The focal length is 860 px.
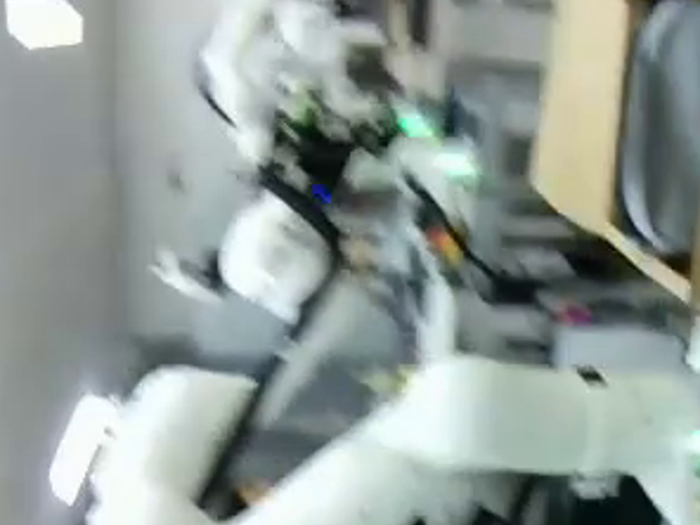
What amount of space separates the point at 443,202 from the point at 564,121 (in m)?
1.52

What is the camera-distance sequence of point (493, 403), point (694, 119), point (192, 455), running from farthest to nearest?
point (192, 455), point (493, 403), point (694, 119)

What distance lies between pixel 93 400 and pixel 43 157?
1.64m

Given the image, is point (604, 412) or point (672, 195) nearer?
point (672, 195)

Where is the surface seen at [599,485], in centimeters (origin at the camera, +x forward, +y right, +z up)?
(219.1, 66.6, -59.1)

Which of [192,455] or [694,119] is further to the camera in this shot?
[192,455]

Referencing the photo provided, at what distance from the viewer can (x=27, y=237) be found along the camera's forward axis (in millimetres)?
3984

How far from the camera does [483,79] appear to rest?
2.40 meters

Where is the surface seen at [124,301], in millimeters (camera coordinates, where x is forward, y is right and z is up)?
(5891, -1571, -245)

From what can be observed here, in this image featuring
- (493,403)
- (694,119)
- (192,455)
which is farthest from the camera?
(192,455)

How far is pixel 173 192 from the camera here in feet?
18.86

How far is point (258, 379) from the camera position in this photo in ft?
3.29

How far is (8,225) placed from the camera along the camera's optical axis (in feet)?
12.20

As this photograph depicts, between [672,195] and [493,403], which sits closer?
[672,195]

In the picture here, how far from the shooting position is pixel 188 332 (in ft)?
19.63

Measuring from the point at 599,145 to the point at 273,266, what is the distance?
17.50 inches

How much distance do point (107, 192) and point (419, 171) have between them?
367.9cm

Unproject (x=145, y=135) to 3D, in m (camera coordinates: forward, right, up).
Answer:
(5.650, -1.362, 0.860)

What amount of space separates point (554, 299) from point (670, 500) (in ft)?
5.21

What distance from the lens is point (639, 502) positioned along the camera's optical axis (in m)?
2.21

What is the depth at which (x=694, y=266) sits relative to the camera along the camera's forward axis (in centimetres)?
64.4

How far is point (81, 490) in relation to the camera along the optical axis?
4.56 m

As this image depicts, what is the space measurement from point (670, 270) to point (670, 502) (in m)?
0.38
